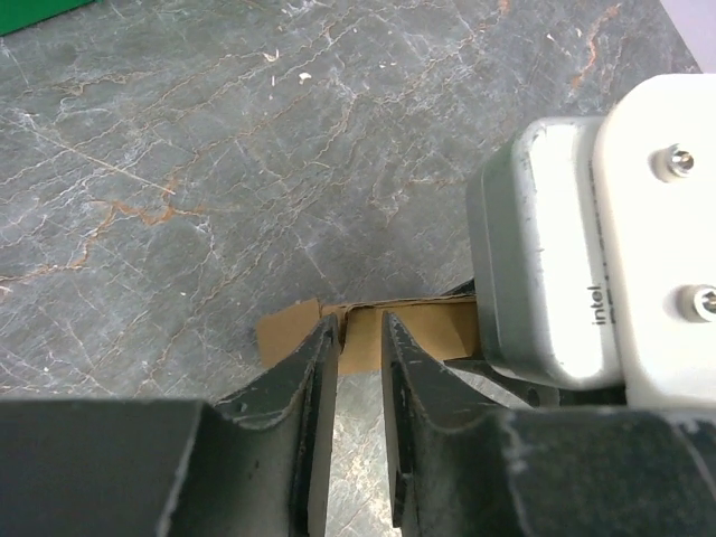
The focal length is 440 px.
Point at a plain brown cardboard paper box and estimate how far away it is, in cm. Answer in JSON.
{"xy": [441, 323], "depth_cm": 18.5}
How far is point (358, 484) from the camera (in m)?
0.246
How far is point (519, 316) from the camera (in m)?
0.068
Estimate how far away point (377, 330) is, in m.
0.167
